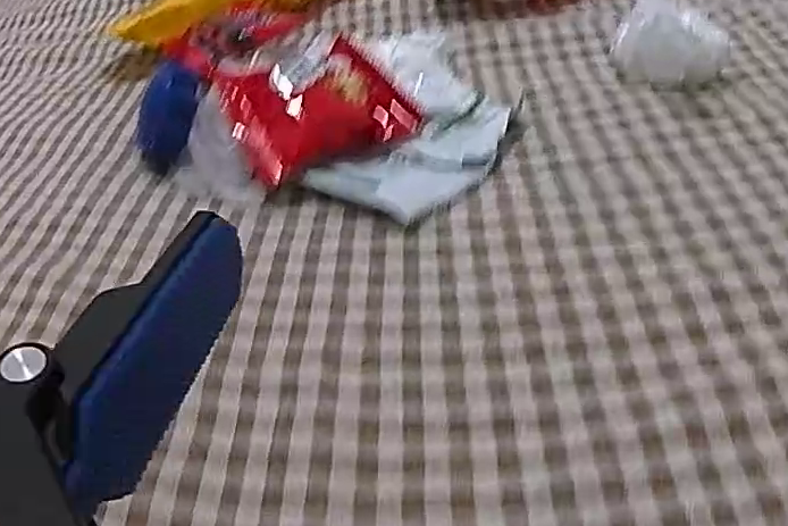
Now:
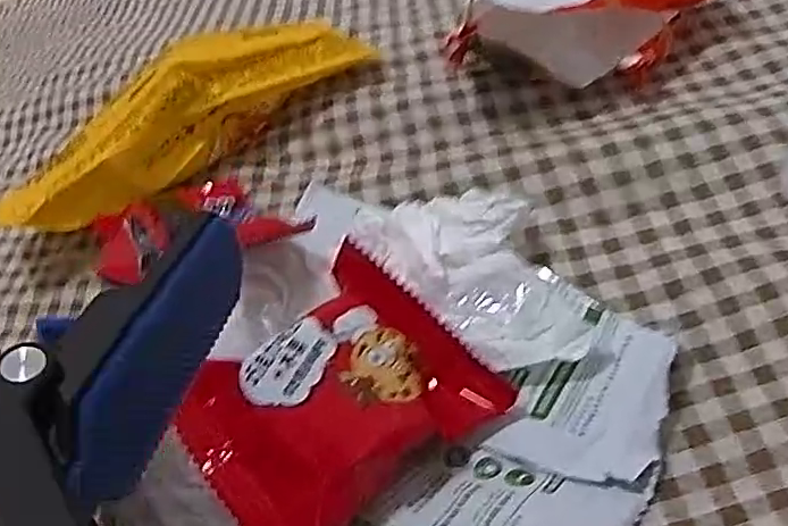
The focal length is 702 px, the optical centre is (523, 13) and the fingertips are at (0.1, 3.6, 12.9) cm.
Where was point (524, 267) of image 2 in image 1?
[442, 66]
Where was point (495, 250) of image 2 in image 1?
[428, 59]
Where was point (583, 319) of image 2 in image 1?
[472, 95]
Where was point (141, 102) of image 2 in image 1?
out of view
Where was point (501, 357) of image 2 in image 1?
[420, 102]
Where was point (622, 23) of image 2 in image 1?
out of view
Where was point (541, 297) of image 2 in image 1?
[449, 81]
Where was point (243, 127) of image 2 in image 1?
[277, 7]
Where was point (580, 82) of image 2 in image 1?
out of view
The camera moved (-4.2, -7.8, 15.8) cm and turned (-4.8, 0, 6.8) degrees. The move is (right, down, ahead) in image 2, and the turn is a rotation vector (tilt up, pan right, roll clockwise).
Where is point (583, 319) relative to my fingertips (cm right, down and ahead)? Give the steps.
Match in image 1: (472, 95)
Lens distortion: too large to triangulate
Depth by eye ≈ 19.5 cm
Right of the camera ≈ 1.8 cm
Down from the camera ≈ 9.2 cm
From the fingertips = (right, down, depth) − fingertips = (1.8, 9.2, 19.5) − (0.1, 3.6, 12.9) = (1.7, 5.6, 6.6) cm
If I closed now, would that point be between the fingertips? no
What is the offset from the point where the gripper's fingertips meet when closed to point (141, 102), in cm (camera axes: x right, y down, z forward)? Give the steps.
Match in image 1: out of view, so can't triangulate
Depth by eye ≈ 28.9 cm
Right of the camera ≈ -17.7 cm
Down from the camera ≈ 4.2 cm
From the fingertips = (right, down, depth) − fingertips = (-17.7, 4.2, 28.9) − (0.1, 3.6, 12.9) = (-17.8, 0.6, 16.0) cm
If I closed now, would that point be between the fingertips? no
